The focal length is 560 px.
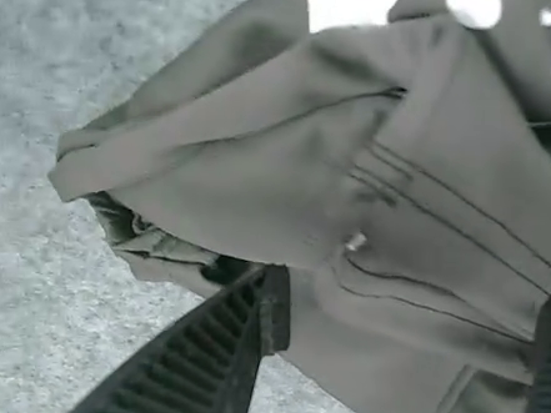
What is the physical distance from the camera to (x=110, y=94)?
0.546 ft

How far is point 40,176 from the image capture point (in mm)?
184

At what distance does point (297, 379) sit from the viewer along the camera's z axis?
217mm

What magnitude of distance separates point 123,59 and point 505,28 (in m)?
0.102

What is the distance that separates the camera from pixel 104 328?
215mm

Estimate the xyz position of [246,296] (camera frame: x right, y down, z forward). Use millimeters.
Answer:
(-6, 19, 121)

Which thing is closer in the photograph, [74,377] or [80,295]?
[80,295]

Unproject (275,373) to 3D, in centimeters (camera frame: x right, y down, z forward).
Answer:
(0.0, 6.4, 21.7)

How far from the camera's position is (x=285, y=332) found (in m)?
0.128

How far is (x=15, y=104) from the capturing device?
0.172 metres

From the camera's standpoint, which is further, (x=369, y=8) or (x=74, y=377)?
(x=74, y=377)

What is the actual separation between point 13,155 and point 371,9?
12.0cm

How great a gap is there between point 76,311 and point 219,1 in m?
0.125

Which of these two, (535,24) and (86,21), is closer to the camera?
(535,24)

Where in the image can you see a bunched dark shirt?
(451,166)

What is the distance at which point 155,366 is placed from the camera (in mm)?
97

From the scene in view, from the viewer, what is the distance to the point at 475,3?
12.0 cm
